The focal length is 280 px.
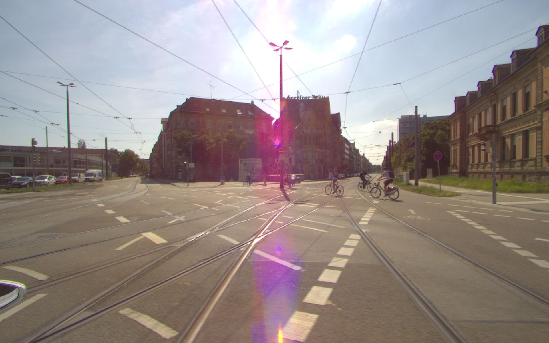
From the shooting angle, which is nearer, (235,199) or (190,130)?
(235,199)

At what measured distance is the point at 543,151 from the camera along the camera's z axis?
22517 millimetres

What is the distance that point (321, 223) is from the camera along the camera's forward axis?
27.6 ft

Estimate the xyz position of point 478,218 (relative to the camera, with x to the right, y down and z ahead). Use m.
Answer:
(7.36, 1.44, 10.13)

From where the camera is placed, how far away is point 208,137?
6050cm

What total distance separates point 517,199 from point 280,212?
14337mm

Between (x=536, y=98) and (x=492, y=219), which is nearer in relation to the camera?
(x=492, y=219)

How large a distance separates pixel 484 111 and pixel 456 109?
473 inches

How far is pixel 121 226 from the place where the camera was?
827cm

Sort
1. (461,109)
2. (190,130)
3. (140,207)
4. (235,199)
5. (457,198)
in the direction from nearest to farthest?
(140,207)
(235,199)
(457,198)
(461,109)
(190,130)

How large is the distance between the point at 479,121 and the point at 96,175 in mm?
71126

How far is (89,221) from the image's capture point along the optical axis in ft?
29.9

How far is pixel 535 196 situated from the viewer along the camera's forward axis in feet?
56.9

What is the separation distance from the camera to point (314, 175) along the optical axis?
7852cm

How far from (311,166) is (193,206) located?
6681 centimetres

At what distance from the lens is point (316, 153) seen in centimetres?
7863

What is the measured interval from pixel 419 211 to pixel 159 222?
9.95m

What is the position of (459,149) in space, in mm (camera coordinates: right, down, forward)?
(30062, -4275, 45770)

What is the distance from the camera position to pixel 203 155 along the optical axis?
2446 inches

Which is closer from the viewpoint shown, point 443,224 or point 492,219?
point 443,224

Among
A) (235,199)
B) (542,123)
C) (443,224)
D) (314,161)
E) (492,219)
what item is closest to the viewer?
(443,224)

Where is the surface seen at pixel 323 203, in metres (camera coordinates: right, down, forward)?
(2.52, 1.31, 14.65)

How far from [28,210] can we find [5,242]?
7.52 metres
